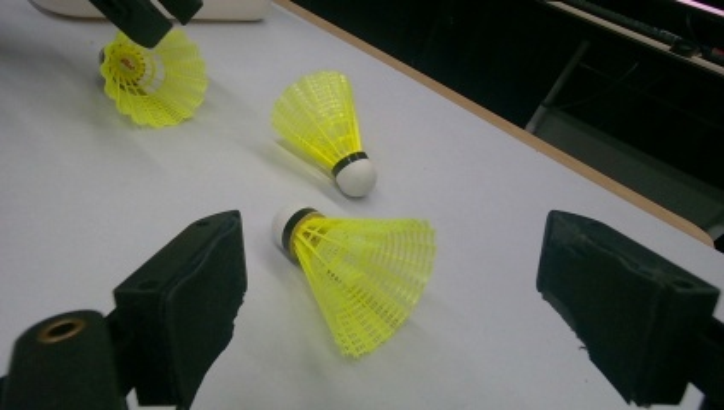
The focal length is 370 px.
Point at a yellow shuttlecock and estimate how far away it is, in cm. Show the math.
Pixel: (313, 113)
Opposite edges: (292, 85), (371, 163)
Apparent size = sqrt((371 - 292)^2 + (163 - 85)^2) = 111 px
Actual size ≈ 7.4 cm
Distance = focal length * actual size / apparent size = 370 * 7.4 / 111 = 24.7 cm
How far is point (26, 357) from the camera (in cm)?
5.2
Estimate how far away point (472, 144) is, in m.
0.371
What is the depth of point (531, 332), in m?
0.206
